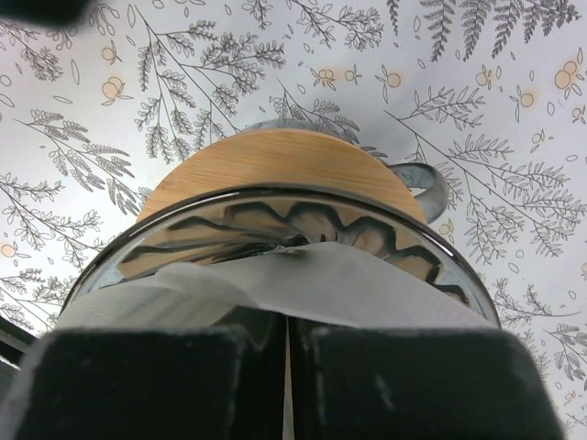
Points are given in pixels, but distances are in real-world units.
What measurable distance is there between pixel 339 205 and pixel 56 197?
0.699ft

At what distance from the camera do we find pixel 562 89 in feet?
0.746

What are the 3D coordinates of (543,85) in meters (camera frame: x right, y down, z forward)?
(0.160, -0.086, 0.226)

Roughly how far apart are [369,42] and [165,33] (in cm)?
12.1

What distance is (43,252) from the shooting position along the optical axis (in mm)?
244

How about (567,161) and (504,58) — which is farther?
(567,161)

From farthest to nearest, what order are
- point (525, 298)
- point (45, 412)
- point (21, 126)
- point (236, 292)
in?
point (525, 298) > point (21, 126) > point (236, 292) > point (45, 412)

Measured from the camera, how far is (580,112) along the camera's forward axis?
0.232m

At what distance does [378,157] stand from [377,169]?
0.115 metres

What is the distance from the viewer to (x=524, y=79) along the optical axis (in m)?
0.224

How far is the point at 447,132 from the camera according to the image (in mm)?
232

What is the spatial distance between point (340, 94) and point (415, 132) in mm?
55

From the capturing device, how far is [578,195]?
24.9cm

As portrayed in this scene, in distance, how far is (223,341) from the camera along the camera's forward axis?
0.033m

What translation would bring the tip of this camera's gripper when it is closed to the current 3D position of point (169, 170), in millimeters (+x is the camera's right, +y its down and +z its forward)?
(-77, -50, 83)

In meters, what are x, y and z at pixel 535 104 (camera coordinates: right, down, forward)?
(0.157, -0.075, 0.230)

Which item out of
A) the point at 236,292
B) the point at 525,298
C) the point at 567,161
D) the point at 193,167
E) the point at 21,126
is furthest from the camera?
the point at 525,298

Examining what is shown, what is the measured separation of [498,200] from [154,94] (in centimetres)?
23.8

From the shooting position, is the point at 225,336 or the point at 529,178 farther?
the point at 529,178

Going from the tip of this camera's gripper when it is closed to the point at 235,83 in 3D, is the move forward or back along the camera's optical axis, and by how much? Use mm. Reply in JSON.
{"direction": "forward", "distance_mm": 69}

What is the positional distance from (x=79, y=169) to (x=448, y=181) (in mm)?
243

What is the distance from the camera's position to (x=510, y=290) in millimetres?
269

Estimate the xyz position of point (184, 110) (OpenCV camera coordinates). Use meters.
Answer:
(-0.066, -0.069, 0.222)

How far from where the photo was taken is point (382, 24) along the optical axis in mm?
212

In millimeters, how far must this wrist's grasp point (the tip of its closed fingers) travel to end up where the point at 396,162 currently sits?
126

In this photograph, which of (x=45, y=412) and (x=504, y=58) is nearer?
(x=45, y=412)

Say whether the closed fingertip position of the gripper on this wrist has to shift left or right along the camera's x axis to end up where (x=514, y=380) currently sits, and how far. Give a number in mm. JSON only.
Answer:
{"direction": "right", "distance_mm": 21}
